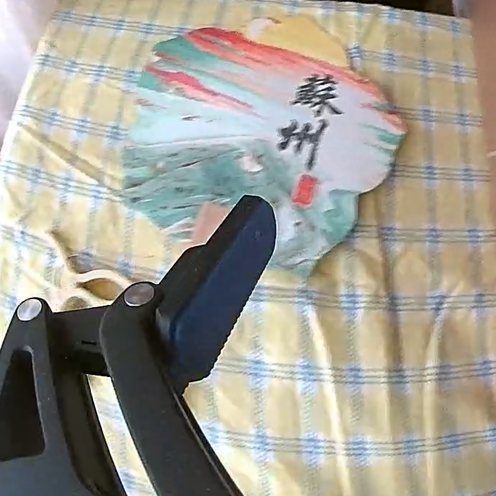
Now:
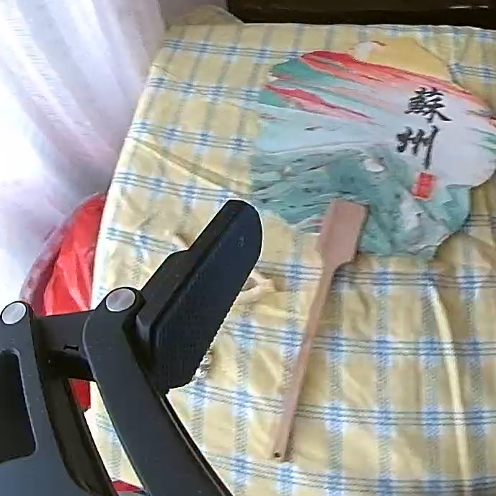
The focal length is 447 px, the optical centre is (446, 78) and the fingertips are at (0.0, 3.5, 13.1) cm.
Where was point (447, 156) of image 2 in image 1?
[334, 155]
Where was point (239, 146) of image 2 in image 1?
[116, 135]
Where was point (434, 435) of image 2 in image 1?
[314, 464]
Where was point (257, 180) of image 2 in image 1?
[128, 176]
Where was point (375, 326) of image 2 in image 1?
[249, 344]
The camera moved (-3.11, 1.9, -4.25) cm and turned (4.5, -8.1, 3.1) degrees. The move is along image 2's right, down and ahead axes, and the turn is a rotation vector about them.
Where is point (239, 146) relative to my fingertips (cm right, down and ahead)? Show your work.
Match in image 1: (116, 135)
Lens distortion: too large to triangulate
Depth by eye ~ 31.3 cm
Right of the camera ~ -15.8 cm
Down from the camera ~ 5.3 cm
From the fingertips = (right, down, depth) - fingertips = (-15.8, 5.3, 31.3) - (0.0, 3.5, 13.1) = (-15.8, 1.8, 18.2) cm
Between the fingers? no
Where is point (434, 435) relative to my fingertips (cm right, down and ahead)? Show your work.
Match in image 1: (314, 464)
Lens distortion: too large to triangulate
Depth by eye ~ 20.6 cm
Right of the camera ~ -0.7 cm
Down from the camera ~ 21.7 cm
From the fingertips = (right, down, depth) - fingertips = (-0.7, 21.7, 20.6) - (0.0, 3.5, 13.1) = (-0.7, 18.2, 7.5) cm
Between the fingers? no
